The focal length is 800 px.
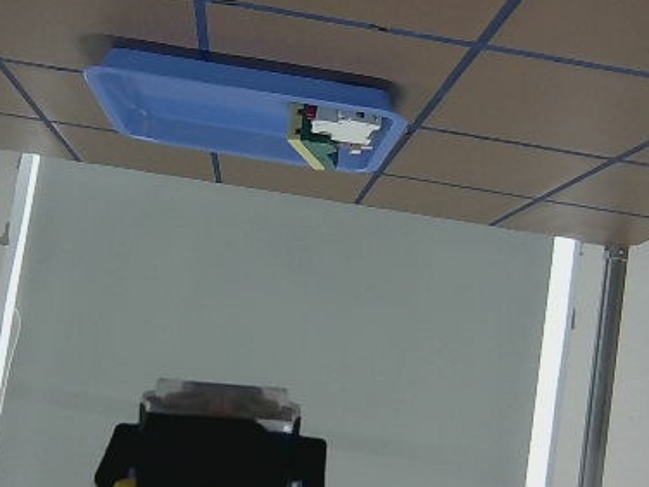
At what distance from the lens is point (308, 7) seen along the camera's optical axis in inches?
26.46

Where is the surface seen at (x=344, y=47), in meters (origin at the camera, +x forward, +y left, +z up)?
(0.742, -0.017, 0.177)

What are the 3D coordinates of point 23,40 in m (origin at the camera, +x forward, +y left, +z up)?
(0.834, 0.312, 0.210)

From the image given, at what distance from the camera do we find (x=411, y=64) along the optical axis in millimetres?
764

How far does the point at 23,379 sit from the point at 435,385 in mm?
1277

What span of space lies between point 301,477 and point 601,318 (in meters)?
1.35

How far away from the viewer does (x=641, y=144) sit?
35.48 inches

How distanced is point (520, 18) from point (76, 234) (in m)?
2.05

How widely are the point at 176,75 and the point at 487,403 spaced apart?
6.298 ft

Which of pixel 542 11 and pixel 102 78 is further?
pixel 102 78

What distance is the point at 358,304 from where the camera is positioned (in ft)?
8.20

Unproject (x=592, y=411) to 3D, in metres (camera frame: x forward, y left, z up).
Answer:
(1.405, -0.466, -0.293)

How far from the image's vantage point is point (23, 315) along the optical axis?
95.96 inches

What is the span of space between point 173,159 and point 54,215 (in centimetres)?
136.0

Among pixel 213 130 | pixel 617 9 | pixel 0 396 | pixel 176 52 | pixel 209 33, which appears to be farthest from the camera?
pixel 0 396

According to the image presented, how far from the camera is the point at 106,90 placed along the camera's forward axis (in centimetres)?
88.9

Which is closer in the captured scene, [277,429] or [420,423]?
[277,429]

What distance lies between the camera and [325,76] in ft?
2.69

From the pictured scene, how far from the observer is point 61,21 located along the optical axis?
76.8cm

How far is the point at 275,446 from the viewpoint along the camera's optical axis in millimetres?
174

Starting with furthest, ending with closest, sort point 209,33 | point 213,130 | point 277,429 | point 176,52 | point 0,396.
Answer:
1. point 0,396
2. point 213,130
3. point 176,52
4. point 209,33
5. point 277,429

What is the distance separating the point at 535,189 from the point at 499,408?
1.50 meters

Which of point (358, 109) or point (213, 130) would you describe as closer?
point (358, 109)
